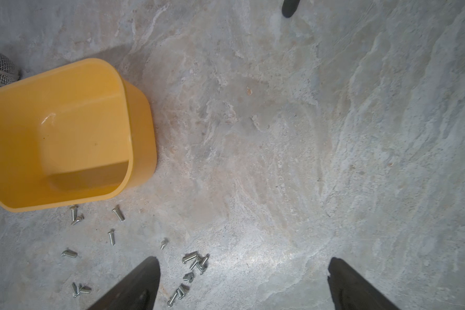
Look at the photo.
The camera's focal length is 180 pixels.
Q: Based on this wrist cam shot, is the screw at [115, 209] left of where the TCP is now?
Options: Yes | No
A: Yes
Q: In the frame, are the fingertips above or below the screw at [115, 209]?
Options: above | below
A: below
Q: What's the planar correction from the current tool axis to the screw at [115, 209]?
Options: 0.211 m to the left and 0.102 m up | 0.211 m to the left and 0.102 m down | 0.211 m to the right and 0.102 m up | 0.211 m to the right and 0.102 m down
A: 0.211 m to the left and 0.102 m down
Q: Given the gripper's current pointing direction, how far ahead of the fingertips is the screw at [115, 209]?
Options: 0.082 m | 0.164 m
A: 0.164 m
